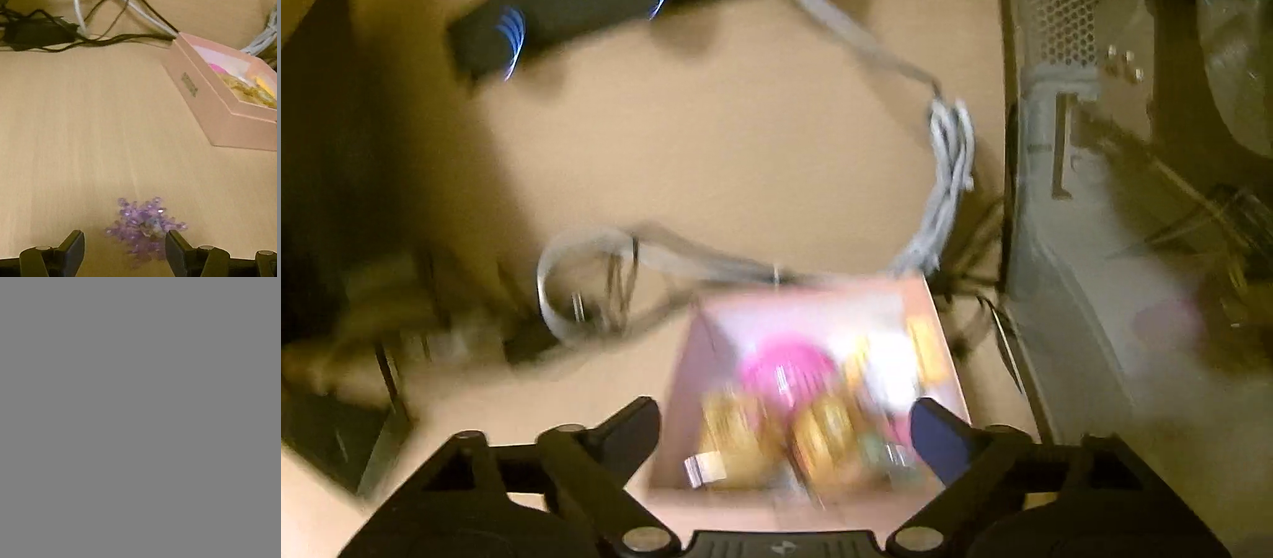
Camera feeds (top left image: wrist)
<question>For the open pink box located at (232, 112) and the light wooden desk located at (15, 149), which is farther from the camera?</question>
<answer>open pink box</answer>
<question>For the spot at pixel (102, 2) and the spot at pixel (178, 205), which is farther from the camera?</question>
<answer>spot at pixel (102, 2)</answer>
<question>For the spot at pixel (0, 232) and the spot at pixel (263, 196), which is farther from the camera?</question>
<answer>spot at pixel (263, 196)</answer>
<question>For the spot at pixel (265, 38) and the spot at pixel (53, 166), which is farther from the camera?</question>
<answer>spot at pixel (265, 38)</answer>
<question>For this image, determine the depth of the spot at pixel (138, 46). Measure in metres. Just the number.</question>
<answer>0.514</answer>
